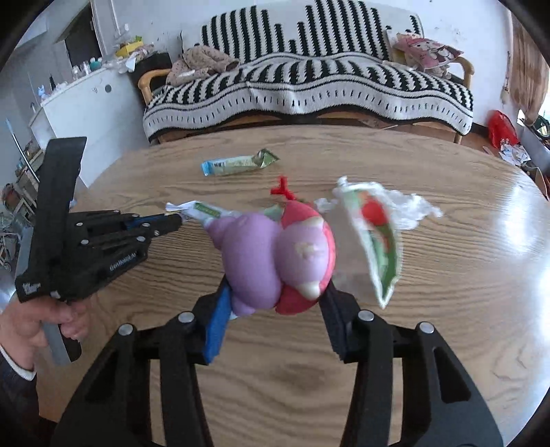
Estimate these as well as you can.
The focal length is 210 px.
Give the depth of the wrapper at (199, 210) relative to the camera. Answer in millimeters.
203
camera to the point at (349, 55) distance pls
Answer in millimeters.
849
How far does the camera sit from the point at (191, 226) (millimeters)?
233
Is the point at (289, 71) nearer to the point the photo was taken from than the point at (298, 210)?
No.
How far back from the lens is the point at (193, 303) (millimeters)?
171
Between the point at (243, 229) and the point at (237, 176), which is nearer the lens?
point at (243, 229)
